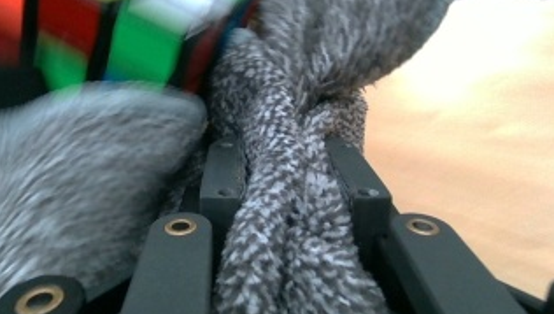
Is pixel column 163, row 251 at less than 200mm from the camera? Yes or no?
yes
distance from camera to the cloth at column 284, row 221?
approximately 76mm
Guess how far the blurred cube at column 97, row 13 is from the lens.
approximately 90mm
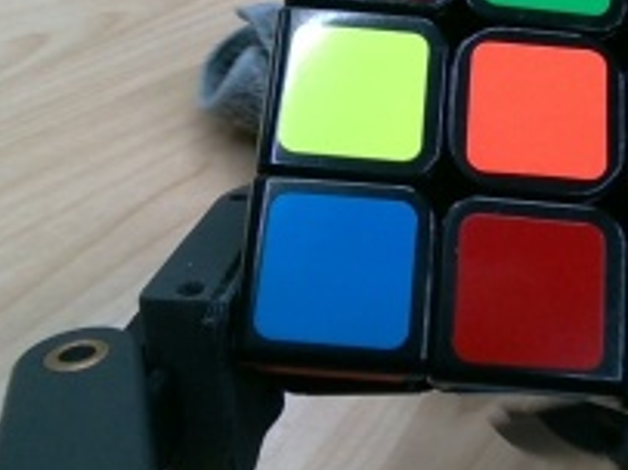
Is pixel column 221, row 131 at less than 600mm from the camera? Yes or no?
yes
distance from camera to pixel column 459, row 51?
approximately 80mm
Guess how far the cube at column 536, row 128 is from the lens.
approximately 77mm
